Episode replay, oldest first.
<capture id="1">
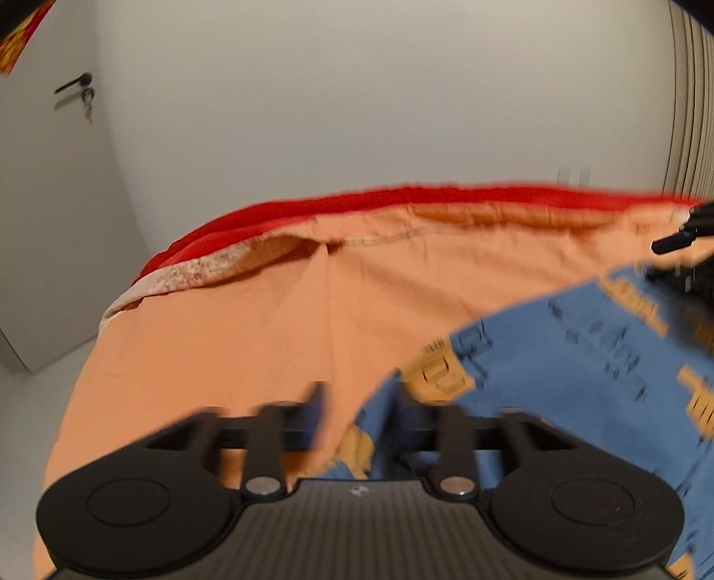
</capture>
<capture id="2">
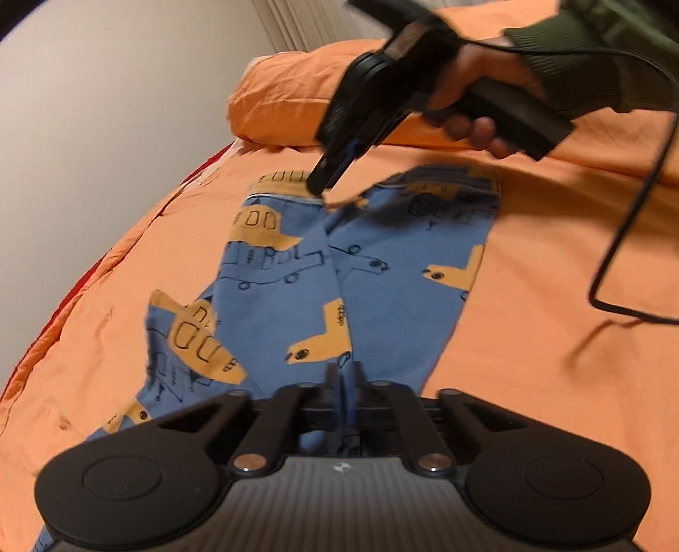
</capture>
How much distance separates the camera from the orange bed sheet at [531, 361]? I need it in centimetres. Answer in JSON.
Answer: {"result_cm": 13.9}
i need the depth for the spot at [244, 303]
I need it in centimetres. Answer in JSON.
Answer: {"result_cm": 21.5}
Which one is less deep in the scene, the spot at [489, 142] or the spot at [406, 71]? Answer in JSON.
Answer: {"result": "spot at [406, 71]"}
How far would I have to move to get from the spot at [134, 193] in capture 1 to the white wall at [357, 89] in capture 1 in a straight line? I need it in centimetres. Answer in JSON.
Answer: {"result_cm": 97.3}
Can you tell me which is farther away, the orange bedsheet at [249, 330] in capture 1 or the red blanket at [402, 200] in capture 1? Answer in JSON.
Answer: {"result": "red blanket"}
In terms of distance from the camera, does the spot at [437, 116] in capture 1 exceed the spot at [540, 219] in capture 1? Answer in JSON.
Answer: {"result": true}
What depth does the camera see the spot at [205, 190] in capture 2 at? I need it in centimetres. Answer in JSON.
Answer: {"result_cm": 51.9}
